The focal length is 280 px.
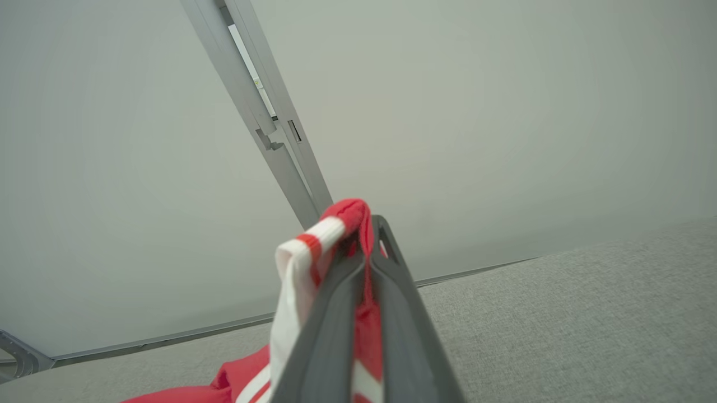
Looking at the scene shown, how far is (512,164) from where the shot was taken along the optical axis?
18.13 inches

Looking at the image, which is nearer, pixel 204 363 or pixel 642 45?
pixel 204 363

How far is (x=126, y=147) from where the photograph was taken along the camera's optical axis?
17.15 inches

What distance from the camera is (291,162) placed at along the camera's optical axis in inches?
17.99

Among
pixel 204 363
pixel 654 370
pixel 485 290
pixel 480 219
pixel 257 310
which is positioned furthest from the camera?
pixel 257 310

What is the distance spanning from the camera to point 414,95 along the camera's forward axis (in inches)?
15.85

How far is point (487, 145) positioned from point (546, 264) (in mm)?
227

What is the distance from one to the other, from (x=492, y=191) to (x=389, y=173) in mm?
189

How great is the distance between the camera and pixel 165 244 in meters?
0.54

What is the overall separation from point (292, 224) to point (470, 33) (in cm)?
41.5

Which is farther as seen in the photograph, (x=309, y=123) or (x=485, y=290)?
(x=309, y=123)

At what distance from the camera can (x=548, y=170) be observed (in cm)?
46.8

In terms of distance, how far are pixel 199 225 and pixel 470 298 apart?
1.580 ft

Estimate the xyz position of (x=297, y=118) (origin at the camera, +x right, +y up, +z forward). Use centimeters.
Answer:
(-9.1, 12.4, 41.9)

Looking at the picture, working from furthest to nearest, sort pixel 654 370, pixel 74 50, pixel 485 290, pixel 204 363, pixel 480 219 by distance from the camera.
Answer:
pixel 480 219, pixel 74 50, pixel 204 363, pixel 485 290, pixel 654 370

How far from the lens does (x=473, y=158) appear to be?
454mm

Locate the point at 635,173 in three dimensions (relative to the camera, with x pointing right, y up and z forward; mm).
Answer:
(491, 48, 469)

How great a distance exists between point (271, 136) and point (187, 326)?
0.57 m

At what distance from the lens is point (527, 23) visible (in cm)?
35.5

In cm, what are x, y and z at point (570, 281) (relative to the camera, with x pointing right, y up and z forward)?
(19.6, -7.5, 25.0)

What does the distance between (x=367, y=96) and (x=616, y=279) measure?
1.152 ft

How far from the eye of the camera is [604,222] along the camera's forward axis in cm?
52.5

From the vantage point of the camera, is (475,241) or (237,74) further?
(475,241)
